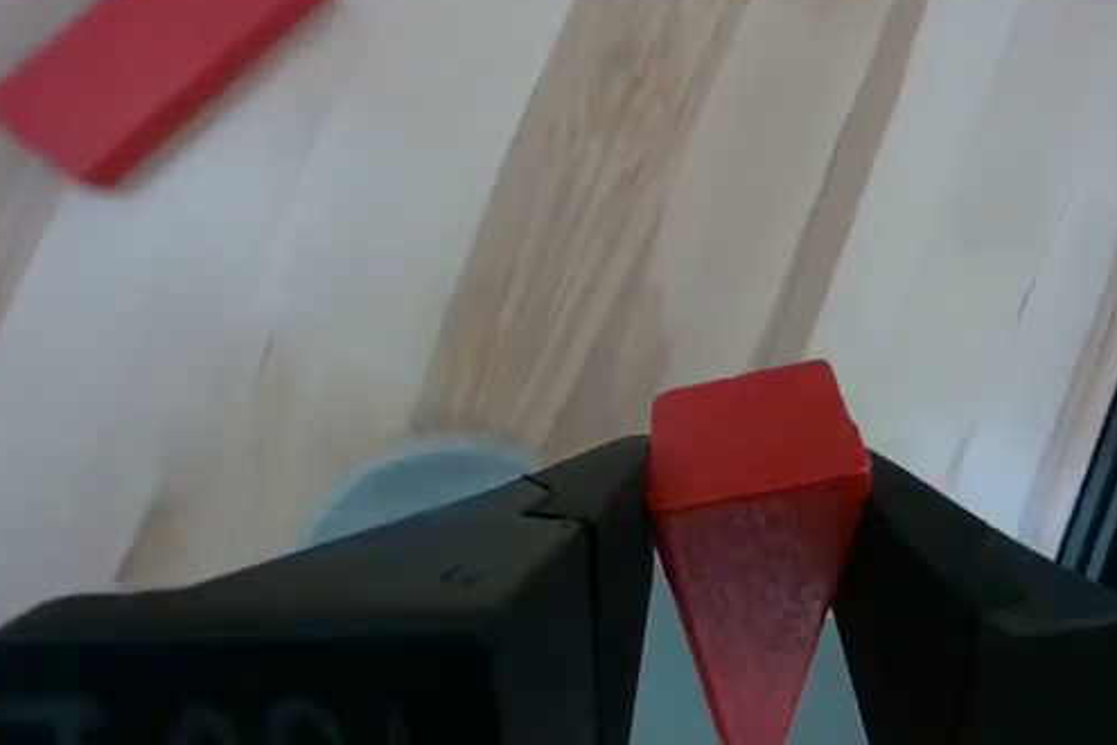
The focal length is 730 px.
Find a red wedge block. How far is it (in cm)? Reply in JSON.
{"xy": [759, 452], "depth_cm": 8.8}
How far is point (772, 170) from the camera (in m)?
0.227
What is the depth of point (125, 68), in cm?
16.1
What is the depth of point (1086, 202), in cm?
26.7
